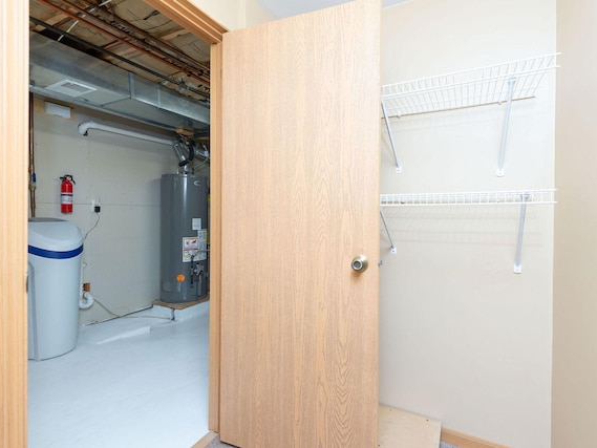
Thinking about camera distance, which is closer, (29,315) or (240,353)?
(240,353)

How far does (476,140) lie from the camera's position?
4.95 feet

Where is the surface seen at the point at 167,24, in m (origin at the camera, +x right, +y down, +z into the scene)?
(-0.83, -1.27, 2.05)

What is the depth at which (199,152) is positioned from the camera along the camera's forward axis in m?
4.12

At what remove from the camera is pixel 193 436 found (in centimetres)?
161

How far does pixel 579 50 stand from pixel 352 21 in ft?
2.86

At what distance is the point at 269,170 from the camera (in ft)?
4.71

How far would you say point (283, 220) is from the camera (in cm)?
140

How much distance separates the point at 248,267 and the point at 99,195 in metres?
2.60

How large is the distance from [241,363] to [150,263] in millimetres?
2720

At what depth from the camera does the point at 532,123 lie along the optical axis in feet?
4.58

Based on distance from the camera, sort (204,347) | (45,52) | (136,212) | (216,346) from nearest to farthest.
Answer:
1. (216,346)
2. (45,52)
3. (204,347)
4. (136,212)

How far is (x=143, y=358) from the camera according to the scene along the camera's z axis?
2.54 metres

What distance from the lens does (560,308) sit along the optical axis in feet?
4.20

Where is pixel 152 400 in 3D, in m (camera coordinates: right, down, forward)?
(-0.88, 1.06, 1.94)

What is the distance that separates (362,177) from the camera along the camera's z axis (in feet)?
4.10

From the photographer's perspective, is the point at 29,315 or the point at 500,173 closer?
the point at 500,173

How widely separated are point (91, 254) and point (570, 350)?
377 centimetres

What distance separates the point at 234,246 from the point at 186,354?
61.7 inches

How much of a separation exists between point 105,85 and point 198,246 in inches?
72.9

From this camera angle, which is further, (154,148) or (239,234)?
(154,148)

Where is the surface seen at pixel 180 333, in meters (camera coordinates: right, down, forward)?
(-1.13, 1.06, 3.10)

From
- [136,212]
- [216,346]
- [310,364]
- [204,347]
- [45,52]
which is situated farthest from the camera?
[136,212]
